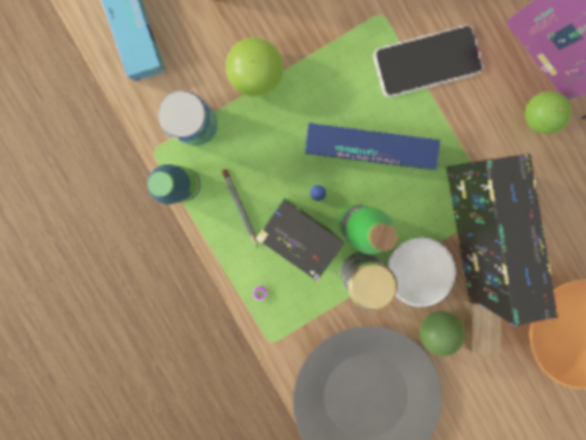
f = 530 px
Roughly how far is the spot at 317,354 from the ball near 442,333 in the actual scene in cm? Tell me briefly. 19.0 centimetres or so.
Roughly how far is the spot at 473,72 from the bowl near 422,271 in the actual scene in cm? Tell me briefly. 31.9 centimetres or so.
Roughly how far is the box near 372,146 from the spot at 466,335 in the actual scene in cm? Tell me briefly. 32.9 centimetres or so.
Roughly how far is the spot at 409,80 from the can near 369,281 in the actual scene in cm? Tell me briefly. 32.1 centimetres or so.
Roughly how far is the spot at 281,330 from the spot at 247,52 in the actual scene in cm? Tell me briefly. 42.0 centimetres or so.
